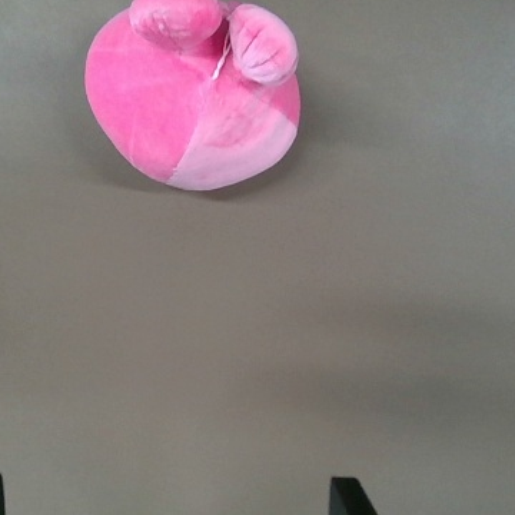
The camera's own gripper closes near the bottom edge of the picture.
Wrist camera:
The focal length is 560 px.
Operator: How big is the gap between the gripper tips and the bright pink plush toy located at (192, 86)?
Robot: It measures 12.2 inches.
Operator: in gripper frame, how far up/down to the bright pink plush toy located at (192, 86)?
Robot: You'd move 7.0 inches up.
